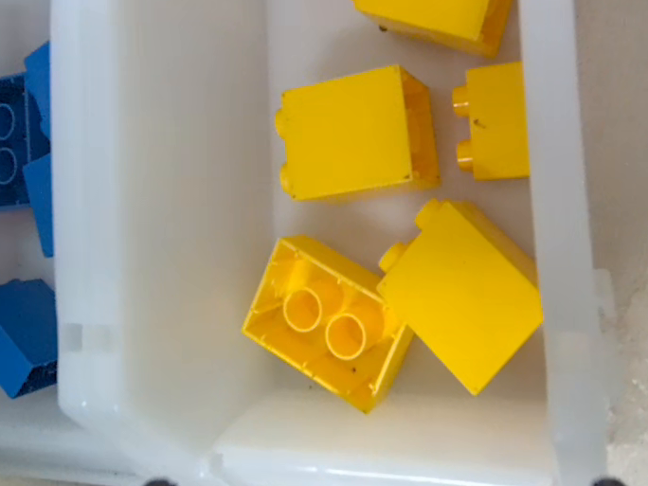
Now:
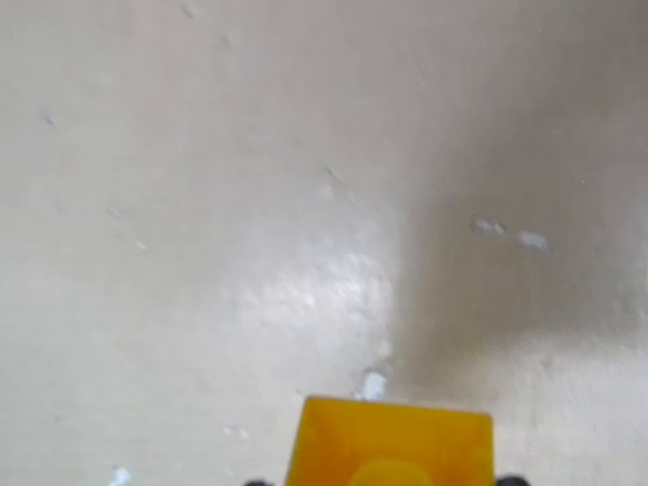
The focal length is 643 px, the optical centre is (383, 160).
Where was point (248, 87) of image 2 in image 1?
out of view
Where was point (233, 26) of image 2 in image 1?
out of view
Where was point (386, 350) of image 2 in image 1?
out of view
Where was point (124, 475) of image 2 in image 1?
out of view
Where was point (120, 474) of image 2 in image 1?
out of view
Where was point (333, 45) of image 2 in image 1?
out of view
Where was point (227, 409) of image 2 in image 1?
out of view
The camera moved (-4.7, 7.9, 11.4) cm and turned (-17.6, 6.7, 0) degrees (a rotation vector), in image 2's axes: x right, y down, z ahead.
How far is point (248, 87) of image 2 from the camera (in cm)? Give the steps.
Same point in image 1: out of view, so can't triangulate
Depth ≈ 14.1 cm
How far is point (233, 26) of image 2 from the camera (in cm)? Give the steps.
Same point in image 1: out of view, so can't triangulate
Depth ≈ 13.9 cm
